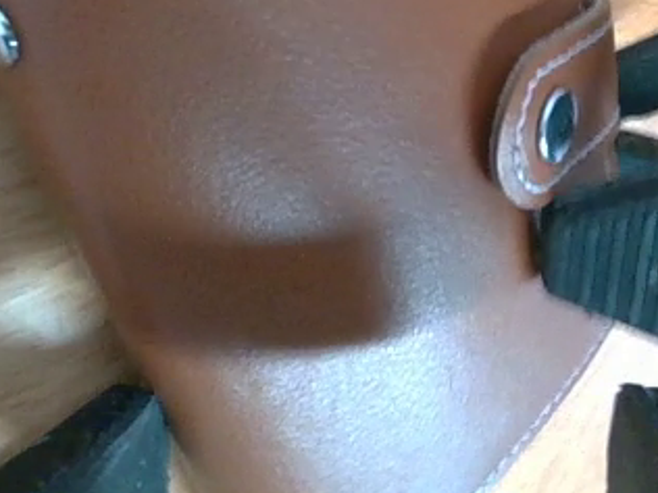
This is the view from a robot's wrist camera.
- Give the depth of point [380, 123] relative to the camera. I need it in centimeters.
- 8.9 cm.
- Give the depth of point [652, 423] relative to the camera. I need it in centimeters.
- 8.2 cm.
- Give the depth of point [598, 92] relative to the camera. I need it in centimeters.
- 11.0 cm.
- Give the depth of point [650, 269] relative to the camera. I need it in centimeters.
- 10.7 cm.
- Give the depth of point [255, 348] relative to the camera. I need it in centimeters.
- 9.3 cm.
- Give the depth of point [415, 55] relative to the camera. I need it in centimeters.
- 8.8 cm.
